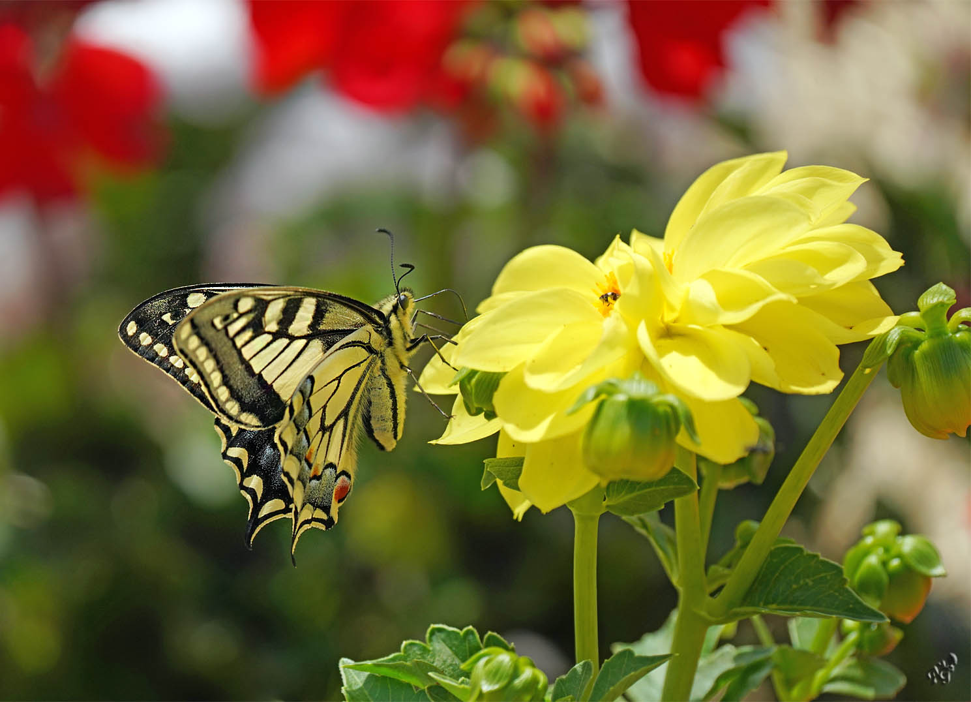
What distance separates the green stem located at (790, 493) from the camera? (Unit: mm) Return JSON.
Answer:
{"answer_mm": 250}
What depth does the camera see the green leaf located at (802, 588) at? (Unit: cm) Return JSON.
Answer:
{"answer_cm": 24.3}
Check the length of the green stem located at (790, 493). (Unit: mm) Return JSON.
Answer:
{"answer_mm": 49}
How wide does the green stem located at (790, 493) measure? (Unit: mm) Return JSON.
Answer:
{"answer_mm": 3}
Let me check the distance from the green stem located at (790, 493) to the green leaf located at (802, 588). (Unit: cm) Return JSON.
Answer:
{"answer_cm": 1.6}
